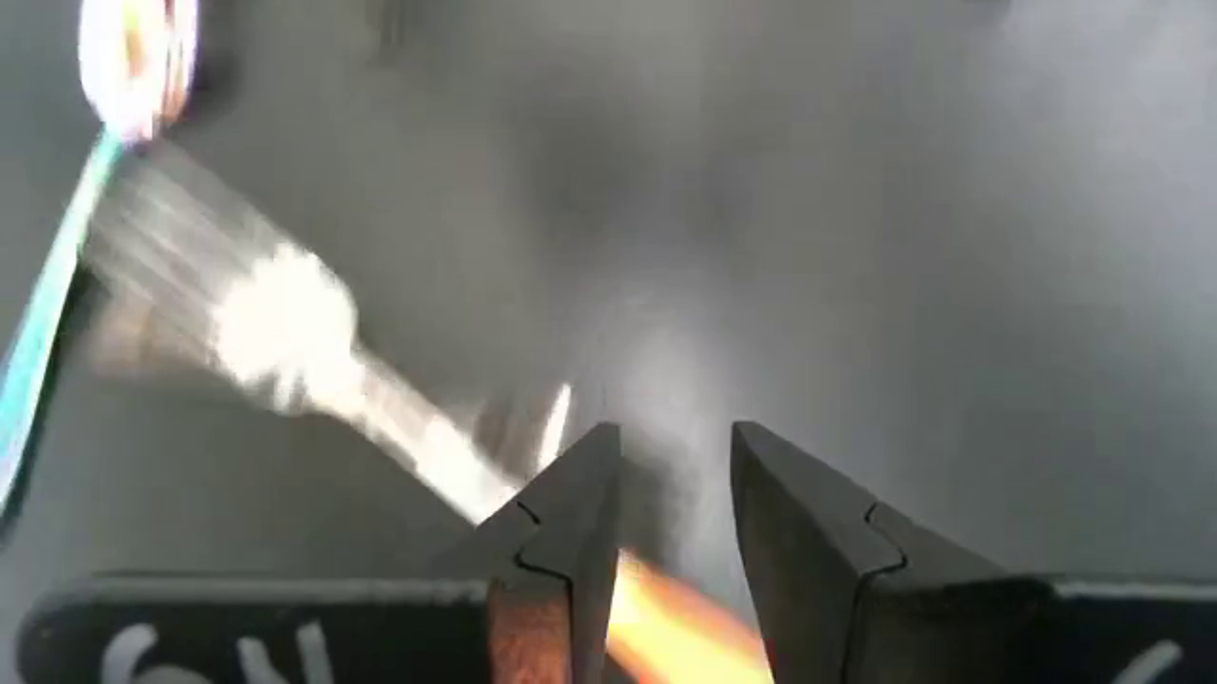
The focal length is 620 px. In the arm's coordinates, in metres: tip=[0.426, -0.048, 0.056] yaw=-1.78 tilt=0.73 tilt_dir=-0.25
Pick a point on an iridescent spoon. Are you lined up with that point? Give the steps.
Iridescent spoon: at (137, 31)
Going straight down, the gripper lands at: (650, 488)
Gap right in the image ≈ -0.141 m
Gap up in the image ≈ 0.116 m
Image right, in the arm's axes = (cos(yaw), sin(yaw)) = (cos(-1.78), sin(-1.78)) = (-0.208, -0.978)
Image up, in the arm's axes = (-sin(yaw), cos(yaw)) = (0.978, -0.208)
Move = gap right × image right + gap up × image up = -0.141 × (-0.208, -0.978) + 0.116 × (0.978, -0.208) = (0.143, 0.114) m
New position = tip + move = (0.426, -0.048) + (0.143, 0.114) = (0.569, 0.066) m
Length of the move = √(0.143² + 0.114²) = 0.183 m
Lined up (within 0.02 m)? 0.183 ≥ 0.02, so no
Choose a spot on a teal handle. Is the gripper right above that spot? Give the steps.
Teal handle: at (27, 360)
Going straight down, the gripper lands at: (650, 488)
Gap right in the image ≈ -0.167 m
Gap up in the image ≈ 0.032 m
Image right, in the arm's axes = (cos(yaw), sin(yaw)) = (cos(-1.78), sin(-1.78)) = (-0.208, -0.978)
Image up, in the arm's axes = (-sin(yaw), cos(yaw)) = (0.978, -0.208)
Move = gap right × image right + gap up × image up = -0.167 × (-0.208, -0.978) + 0.032 × (0.978, -0.208) = (0.066, 0.157) m
New position = tip + move = (0.426, -0.048) + (0.066, 0.157) = (0.492, 0.109) m
Length of the move = √(0.066² + 0.157²) = 0.170 m
Lined up (within 0.02 m)? 0.170 ≥ 0.02, so no
